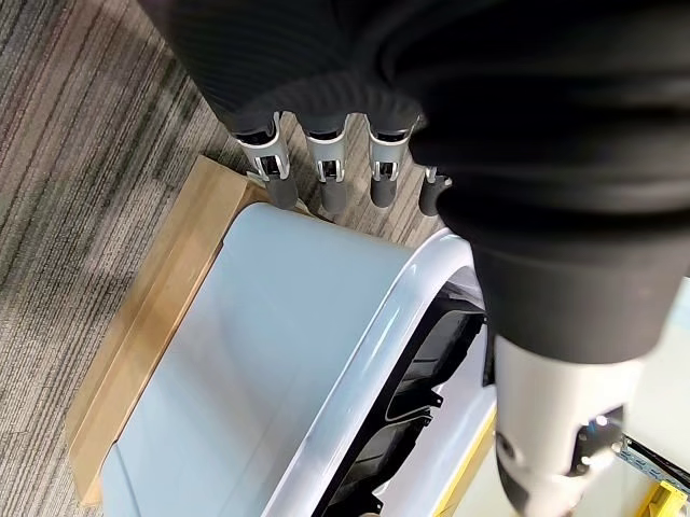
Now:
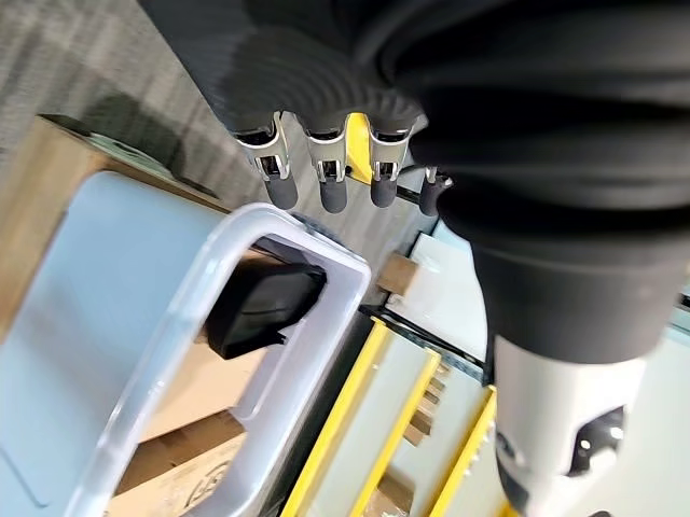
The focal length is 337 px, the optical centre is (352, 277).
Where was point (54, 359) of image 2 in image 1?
[199, 403]
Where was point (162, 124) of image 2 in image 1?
[304, 161]
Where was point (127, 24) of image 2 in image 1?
hidden
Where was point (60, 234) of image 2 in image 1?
[215, 266]
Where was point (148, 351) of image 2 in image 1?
[316, 418]
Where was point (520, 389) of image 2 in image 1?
on the gripper
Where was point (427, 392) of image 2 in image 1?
hidden
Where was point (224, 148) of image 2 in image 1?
[357, 183]
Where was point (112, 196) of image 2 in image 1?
[269, 225]
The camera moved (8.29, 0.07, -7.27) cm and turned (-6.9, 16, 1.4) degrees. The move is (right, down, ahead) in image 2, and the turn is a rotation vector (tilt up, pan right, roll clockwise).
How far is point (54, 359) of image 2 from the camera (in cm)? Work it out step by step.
In image 1: (199, 403)
Lens distortion: small
Corrected for the turn = (199, 403) rotated by (6.9, -16, -1.4) degrees = (79, 383)
Parallax in x = 79 − 54 = 25 px
Pixels from centre = 79 − 352 = -273 px
Depth = (focal length × move right − pixels from centre × move ahead) ÷ parallax = (337 × 8.29 − (-273) × (-7.27)) ÷ 25 = (2793.73 − 1984.71) ÷ 25 = 809.02 ÷ 25 = 32.4 cm
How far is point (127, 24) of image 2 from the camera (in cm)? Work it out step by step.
In image 1: hidden, so can't triangulate
Depth by eye ≈ 48.1 cm
